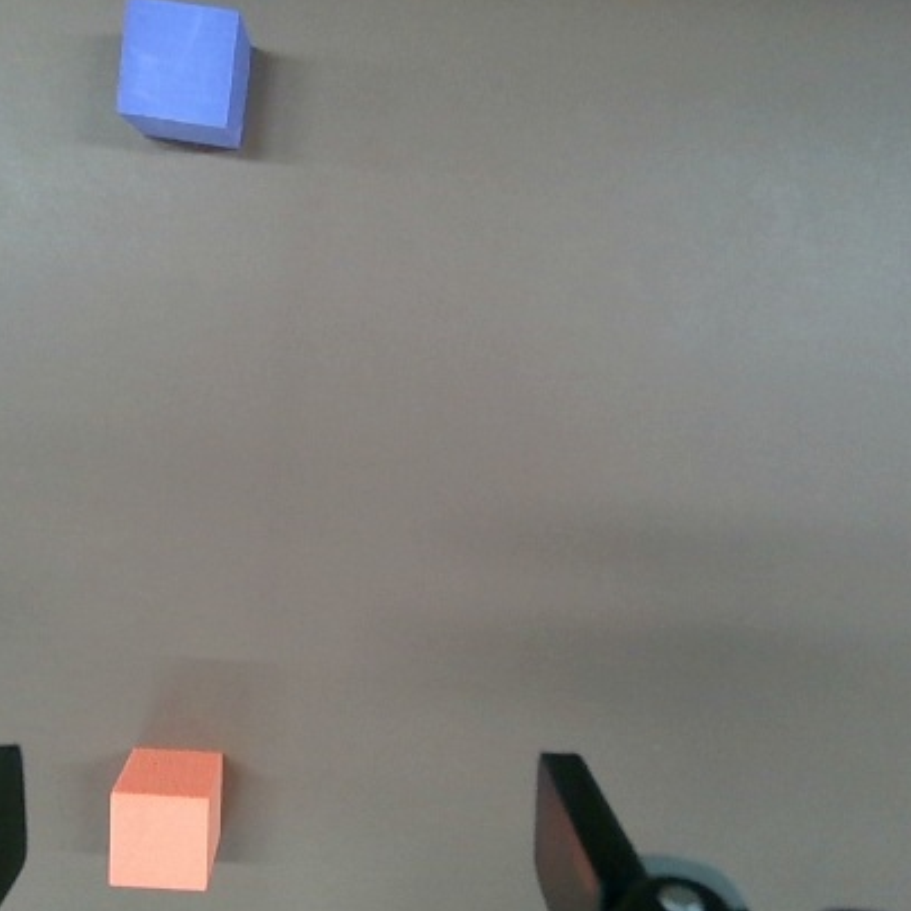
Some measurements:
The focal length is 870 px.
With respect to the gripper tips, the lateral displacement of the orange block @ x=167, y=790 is 95 mm to the left.
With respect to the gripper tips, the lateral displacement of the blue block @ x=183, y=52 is 71 mm to the left.
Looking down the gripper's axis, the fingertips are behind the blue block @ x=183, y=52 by 317 mm.
